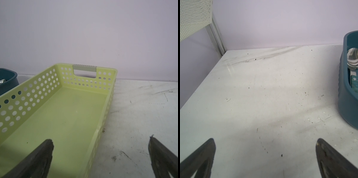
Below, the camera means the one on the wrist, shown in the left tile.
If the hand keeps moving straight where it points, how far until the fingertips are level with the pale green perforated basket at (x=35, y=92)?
17.2 centimeters
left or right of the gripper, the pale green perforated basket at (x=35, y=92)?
left
